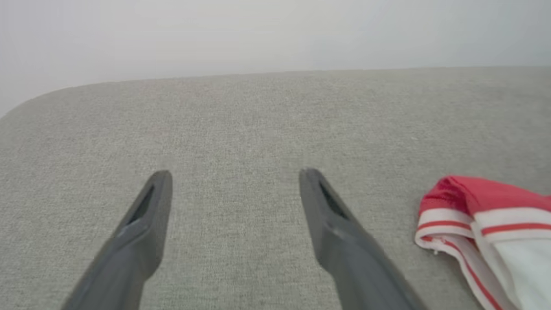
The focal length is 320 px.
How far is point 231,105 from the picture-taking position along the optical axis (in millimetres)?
330

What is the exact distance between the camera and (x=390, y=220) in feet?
0.692

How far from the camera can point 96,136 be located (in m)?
0.295

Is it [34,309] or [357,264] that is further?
[34,309]

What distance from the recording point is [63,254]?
7.65 inches

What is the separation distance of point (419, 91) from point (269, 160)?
0.191 metres

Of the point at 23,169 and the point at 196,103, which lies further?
the point at 196,103

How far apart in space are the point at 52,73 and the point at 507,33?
0.816 metres

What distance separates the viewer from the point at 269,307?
6.76 inches

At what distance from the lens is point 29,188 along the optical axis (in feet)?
0.796

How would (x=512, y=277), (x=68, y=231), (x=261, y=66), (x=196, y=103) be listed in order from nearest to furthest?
(x=512, y=277) < (x=68, y=231) < (x=196, y=103) < (x=261, y=66)

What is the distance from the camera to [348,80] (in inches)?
15.13

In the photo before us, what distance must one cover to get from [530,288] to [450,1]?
0.519 metres

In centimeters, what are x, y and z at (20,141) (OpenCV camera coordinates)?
(-26.1, -1.3, 30.2)

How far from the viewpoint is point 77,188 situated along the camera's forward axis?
0.239 metres

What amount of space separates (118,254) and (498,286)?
191mm

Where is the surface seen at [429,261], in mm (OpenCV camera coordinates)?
(83, 58, 191)

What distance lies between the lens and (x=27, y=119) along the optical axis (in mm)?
340

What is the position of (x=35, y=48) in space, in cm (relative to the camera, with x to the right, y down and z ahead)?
(-41.9, -18.7, 50.7)

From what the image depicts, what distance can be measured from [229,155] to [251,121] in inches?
2.05

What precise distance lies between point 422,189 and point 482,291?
0.071 meters

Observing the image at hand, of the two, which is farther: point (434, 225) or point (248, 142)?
point (248, 142)

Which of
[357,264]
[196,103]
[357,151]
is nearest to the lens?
[357,264]
